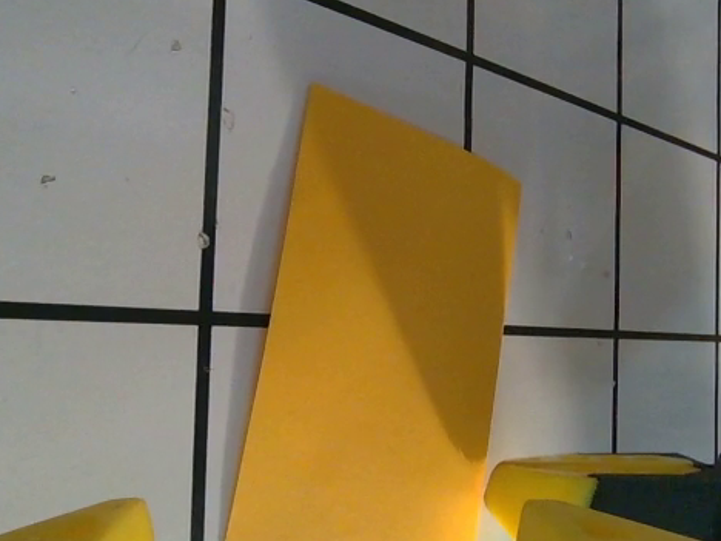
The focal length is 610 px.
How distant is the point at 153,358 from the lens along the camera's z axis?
15.3 cm

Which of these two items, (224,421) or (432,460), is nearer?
(224,421)

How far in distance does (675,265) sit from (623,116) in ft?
0.27

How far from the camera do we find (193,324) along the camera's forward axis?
0.16 meters

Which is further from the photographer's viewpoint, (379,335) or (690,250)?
(690,250)

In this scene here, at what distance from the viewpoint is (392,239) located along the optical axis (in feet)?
0.67

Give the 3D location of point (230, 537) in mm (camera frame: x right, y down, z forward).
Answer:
(-36, 74, 162)

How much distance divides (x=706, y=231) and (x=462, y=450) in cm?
21.1

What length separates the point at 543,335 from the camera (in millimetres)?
250

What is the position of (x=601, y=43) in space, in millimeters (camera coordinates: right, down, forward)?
(108, -102, 286)

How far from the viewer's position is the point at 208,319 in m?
0.16

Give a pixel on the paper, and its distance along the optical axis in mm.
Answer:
[373, 398], 195 mm

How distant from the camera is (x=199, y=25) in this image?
16.7cm

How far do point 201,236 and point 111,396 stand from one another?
4.8cm

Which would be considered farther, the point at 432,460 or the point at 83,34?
the point at 432,460

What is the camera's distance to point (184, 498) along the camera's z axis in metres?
0.15

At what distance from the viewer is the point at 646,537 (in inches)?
3.04

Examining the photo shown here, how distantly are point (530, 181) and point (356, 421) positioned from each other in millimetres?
124
